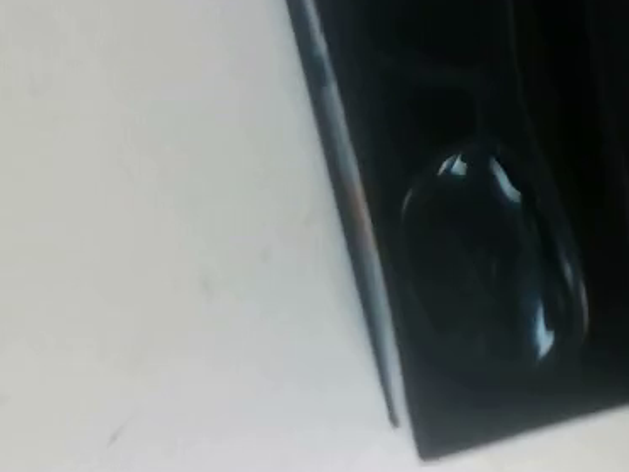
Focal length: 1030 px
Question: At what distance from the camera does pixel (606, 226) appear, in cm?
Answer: About 23.6 centimetres

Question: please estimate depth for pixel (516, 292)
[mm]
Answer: About 241 millimetres

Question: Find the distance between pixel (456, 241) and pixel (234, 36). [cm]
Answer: About 7.5 centimetres

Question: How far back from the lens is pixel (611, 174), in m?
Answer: About 0.234 metres

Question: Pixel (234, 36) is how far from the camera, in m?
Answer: About 0.257 metres

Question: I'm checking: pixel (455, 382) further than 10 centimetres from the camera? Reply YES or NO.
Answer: YES

